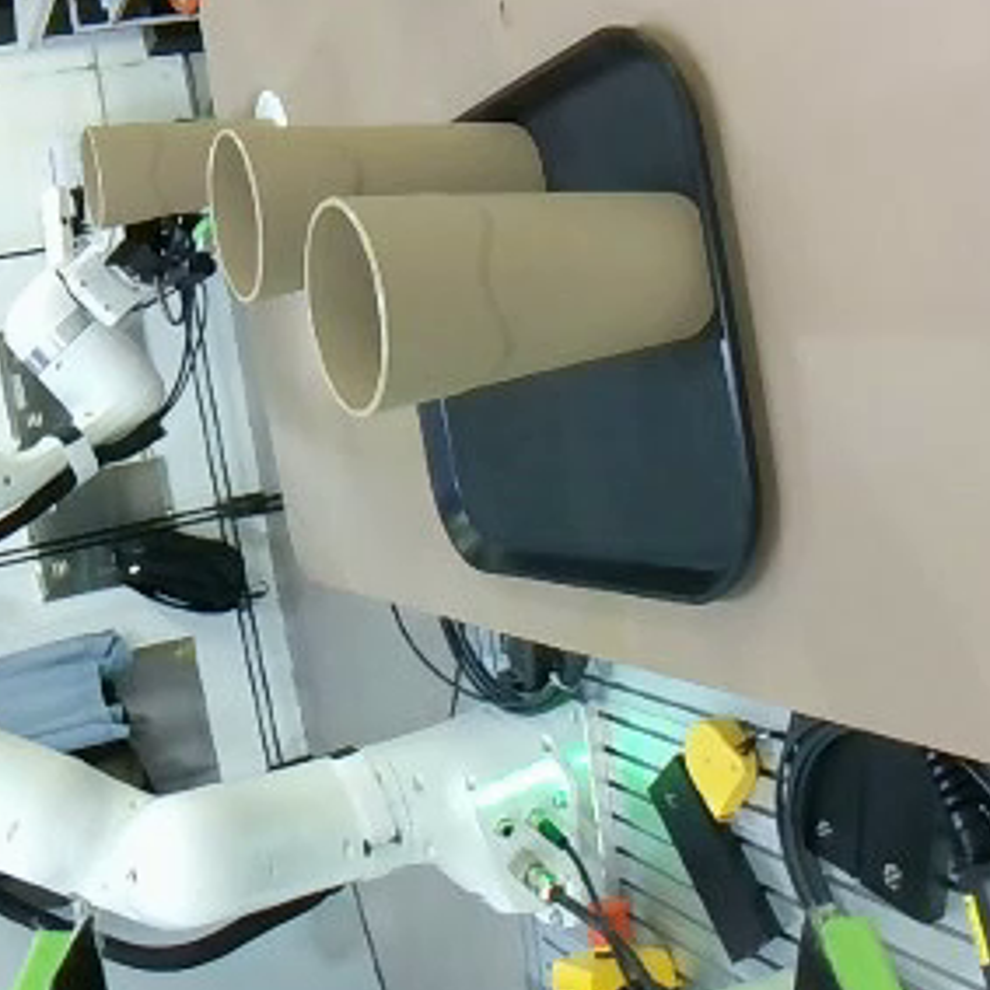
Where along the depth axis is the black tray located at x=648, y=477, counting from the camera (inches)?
I'd say 23.9 inches.
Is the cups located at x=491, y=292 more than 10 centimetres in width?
no
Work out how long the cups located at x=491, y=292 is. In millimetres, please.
167 millimetres, roughly.
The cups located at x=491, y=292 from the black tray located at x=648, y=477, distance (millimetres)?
Best guess: 172 millimetres.
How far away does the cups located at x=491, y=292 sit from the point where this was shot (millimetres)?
The depth is 466 millimetres.
